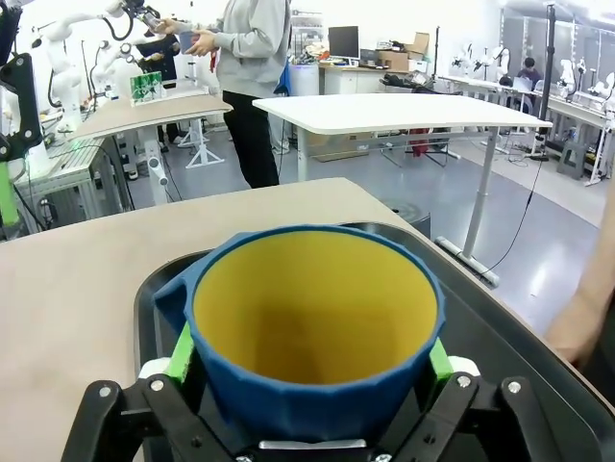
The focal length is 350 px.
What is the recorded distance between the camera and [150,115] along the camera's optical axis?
109.9 cm

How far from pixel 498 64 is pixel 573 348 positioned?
547.4 centimetres

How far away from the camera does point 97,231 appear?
378 mm

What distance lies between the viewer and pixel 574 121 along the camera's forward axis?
3.50 meters

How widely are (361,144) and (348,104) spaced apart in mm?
2121

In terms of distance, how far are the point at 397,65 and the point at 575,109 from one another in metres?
2.48

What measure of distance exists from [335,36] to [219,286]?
3.52 m

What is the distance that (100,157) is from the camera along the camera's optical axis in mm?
1295

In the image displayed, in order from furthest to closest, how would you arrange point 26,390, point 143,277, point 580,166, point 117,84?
point 580,166 > point 117,84 > point 143,277 > point 26,390

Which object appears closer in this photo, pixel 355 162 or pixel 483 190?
pixel 483 190

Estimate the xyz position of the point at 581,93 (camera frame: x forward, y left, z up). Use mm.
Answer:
(3332, -3712, 1987)

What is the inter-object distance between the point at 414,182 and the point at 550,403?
2.79 metres

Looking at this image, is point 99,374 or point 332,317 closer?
point 332,317

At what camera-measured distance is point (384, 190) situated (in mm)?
2650

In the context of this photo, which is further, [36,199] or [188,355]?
[36,199]

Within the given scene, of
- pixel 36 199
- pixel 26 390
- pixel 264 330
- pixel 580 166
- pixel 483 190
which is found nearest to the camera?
pixel 264 330

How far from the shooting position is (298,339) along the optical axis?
0.502ft

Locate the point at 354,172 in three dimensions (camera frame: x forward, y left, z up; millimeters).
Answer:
(2964, -398, 587)

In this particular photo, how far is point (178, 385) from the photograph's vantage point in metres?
0.09

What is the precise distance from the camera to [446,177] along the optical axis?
2936 millimetres

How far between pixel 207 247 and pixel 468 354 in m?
0.26

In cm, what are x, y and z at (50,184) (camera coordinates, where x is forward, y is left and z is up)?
(102.8, 96.0, 20.9)

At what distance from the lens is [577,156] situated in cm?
322.2
